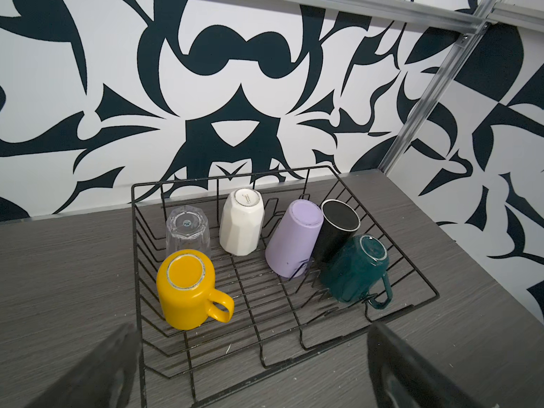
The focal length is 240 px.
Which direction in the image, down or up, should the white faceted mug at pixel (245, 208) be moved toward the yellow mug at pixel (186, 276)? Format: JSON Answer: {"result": "down"}
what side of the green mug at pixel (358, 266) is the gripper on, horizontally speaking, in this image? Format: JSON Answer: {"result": "left"}
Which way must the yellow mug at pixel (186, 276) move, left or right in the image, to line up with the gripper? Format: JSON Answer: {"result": "right"}
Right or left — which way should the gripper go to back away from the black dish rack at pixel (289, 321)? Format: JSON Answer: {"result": "left"}
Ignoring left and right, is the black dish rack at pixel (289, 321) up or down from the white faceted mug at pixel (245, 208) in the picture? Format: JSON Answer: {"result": "down"}
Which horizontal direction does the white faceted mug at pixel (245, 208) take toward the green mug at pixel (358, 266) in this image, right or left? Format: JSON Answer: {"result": "right"}
